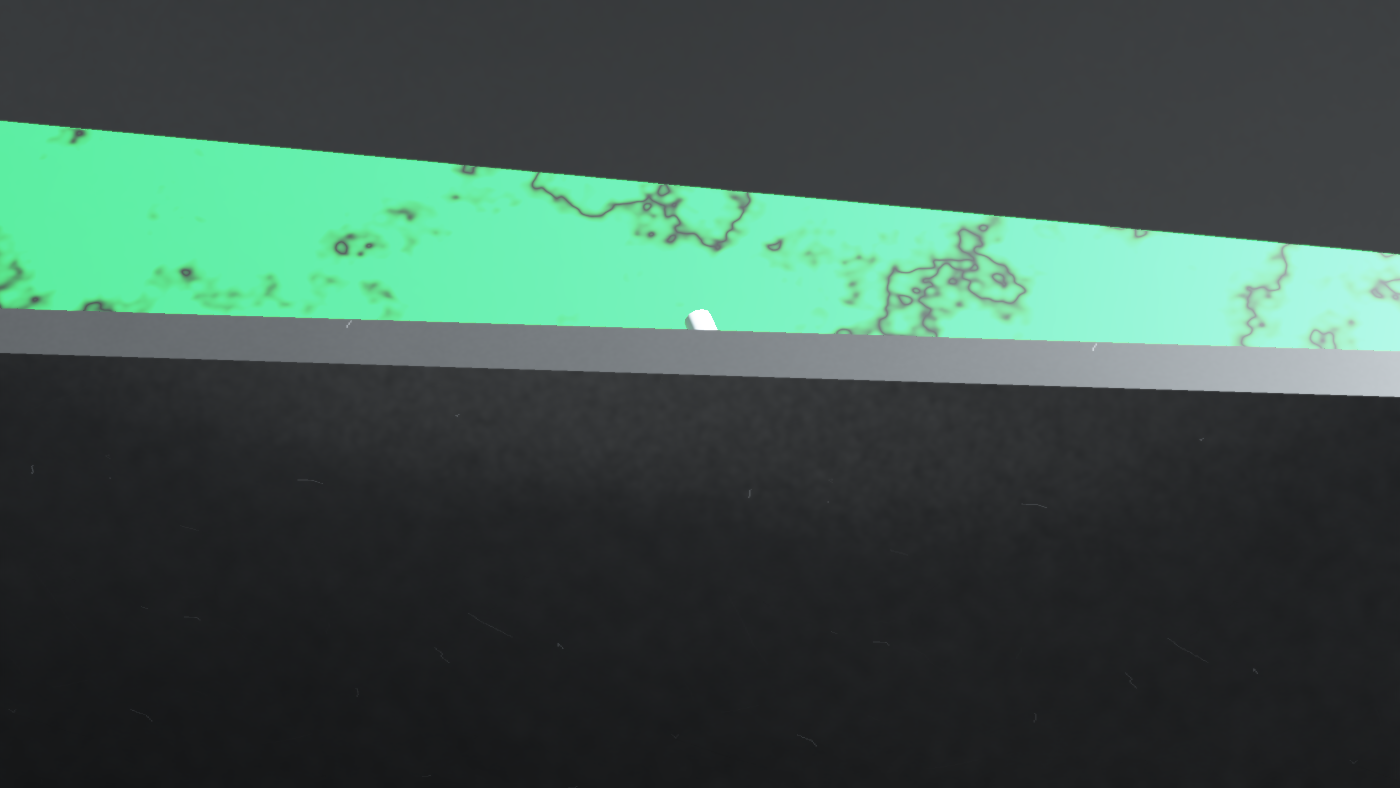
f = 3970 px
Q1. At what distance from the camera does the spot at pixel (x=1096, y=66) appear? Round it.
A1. About 180 cm.

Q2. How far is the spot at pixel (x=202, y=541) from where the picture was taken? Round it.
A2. Its depth is about 54 cm.

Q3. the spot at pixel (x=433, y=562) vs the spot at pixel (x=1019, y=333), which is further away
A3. The spot at pixel (x=1019, y=333) is deeper.

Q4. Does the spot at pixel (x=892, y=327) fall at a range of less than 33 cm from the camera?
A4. No.

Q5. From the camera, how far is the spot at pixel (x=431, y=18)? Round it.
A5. Depth: 184 cm.

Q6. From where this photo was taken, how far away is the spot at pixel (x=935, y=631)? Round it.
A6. The depth is 54 cm.

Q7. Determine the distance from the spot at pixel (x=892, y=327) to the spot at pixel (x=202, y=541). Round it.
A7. Estimated: 17 cm.

